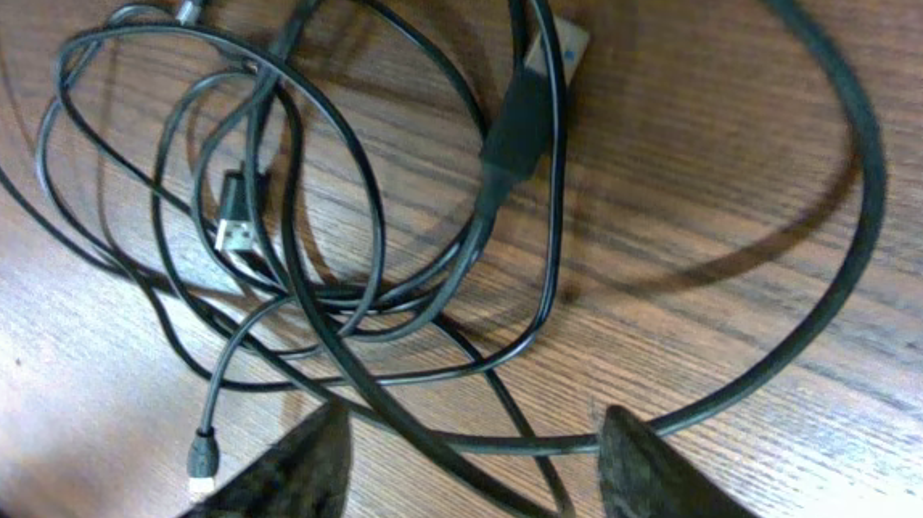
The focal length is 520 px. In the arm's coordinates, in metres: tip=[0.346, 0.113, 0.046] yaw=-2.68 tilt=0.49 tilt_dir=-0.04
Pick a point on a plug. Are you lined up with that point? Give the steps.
Plug: at (235, 230)
Where the gripper would land: (567, 326)
Error right in the image ≈ -0.122 m
Error up in the image ≈ 0.017 m
Image right, in the arm's axes = (cos(yaw), sin(yaw)) = (cos(-2.68), sin(-2.68)) = (-0.895, -0.445)
Image up, in the arm's axes = (-sin(yaw), cos(yaw)) = (0.445, -0.895)
Move = error right × image right + error up × image up = -0.122 × (-0.895, -0.445) + 0.017 × (0.445, -0.895) = (0.117, 0.039) m
New position = tip + move = (0.346, 0.113) + (0.117, 0.039) = (0.463, 0.152) m
Distance to move = √(0.117² + 0.039²) = 0.123 m
Lined up (within 0.02 m)? 0.123 ≥ 0.02, so no
